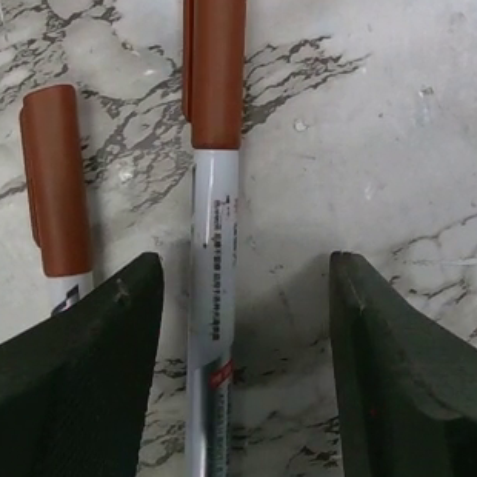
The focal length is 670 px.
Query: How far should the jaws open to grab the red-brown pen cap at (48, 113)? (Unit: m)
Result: 0.012 meters
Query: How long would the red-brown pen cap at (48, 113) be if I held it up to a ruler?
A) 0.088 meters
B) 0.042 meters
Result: B
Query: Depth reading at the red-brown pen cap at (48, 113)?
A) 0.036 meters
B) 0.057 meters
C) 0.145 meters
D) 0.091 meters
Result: C
